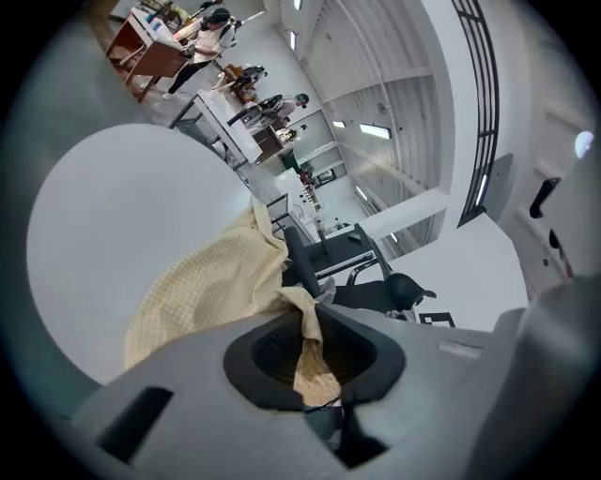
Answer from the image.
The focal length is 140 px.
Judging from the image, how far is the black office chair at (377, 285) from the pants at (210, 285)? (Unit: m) 0.874 meters
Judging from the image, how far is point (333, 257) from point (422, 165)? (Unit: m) 2.309 meters
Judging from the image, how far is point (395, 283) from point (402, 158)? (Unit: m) 2.772 meters
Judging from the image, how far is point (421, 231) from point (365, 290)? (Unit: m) 3.058 meters
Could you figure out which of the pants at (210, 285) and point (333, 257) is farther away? point (333, 257)
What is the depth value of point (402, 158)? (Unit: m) 2.265 meters
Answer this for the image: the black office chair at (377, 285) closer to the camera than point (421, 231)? yes
